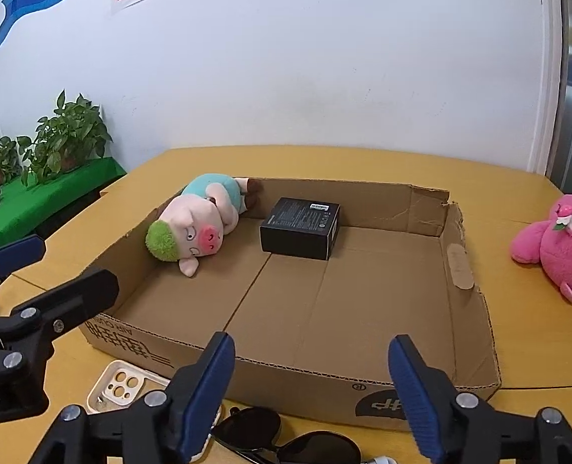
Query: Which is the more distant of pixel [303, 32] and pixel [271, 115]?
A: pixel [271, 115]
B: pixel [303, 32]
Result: A
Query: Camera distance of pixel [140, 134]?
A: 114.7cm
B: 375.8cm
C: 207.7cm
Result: A
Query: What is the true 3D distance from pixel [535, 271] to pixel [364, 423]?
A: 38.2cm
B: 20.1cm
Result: A
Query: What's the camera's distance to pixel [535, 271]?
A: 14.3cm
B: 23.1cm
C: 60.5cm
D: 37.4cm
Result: D
